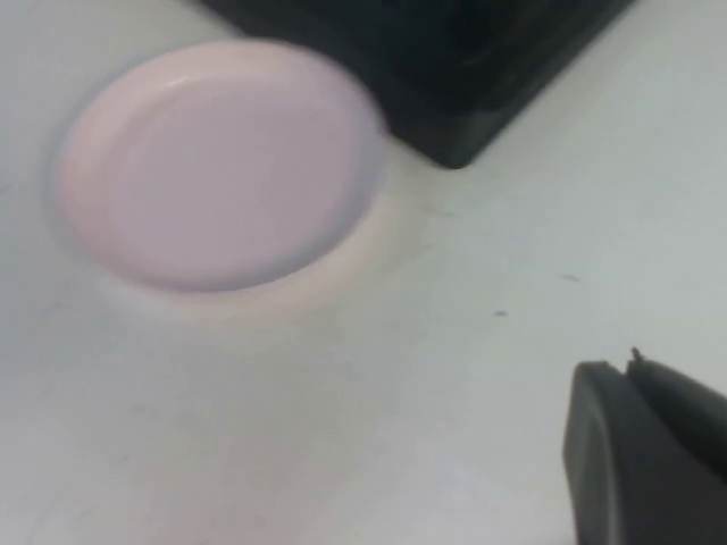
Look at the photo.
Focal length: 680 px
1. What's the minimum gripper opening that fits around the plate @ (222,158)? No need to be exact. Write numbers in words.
twenty centimetres
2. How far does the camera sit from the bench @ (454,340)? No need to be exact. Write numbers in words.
thirty-six centimetres
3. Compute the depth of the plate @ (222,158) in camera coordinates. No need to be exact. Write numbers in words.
forty-three centimetres
